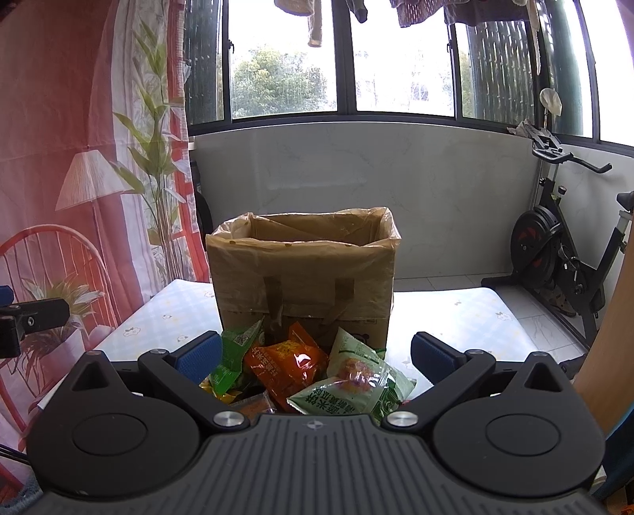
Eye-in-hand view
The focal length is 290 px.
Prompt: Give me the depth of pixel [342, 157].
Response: Depth: 63.7 in.

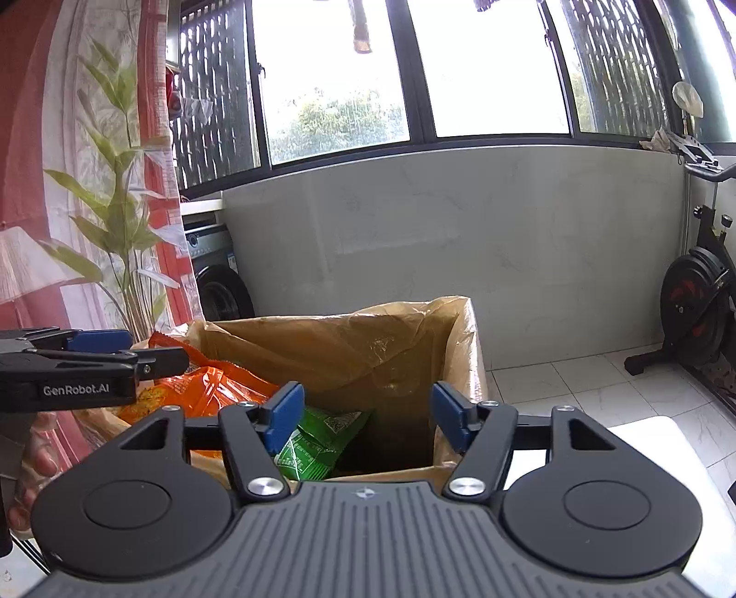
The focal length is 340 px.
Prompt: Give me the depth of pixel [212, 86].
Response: Depth: 57.1 in.

